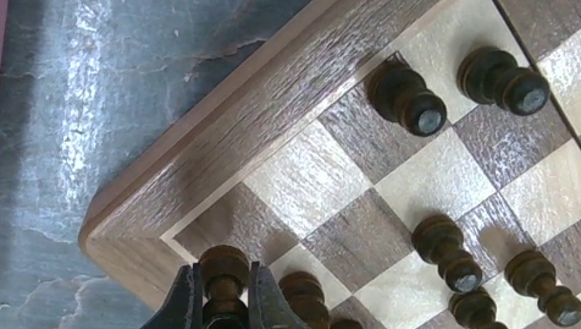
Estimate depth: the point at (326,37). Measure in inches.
6
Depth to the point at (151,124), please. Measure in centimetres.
18
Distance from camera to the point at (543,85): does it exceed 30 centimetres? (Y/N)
N.
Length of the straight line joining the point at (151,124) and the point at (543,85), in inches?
5
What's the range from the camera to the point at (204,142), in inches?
6
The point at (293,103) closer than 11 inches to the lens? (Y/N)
Y.
